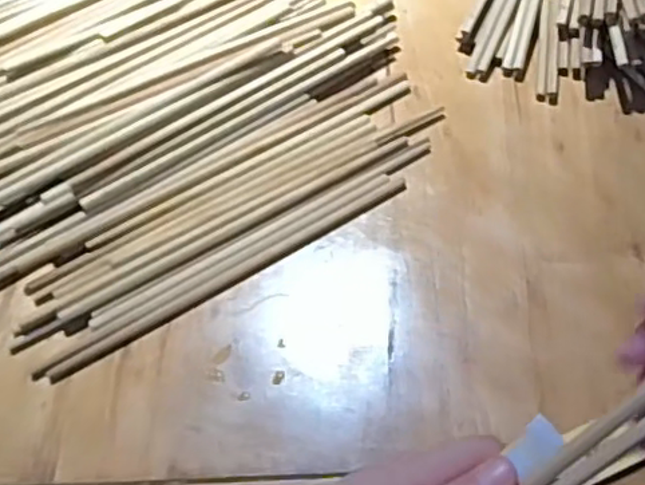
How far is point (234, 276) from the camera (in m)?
0.46
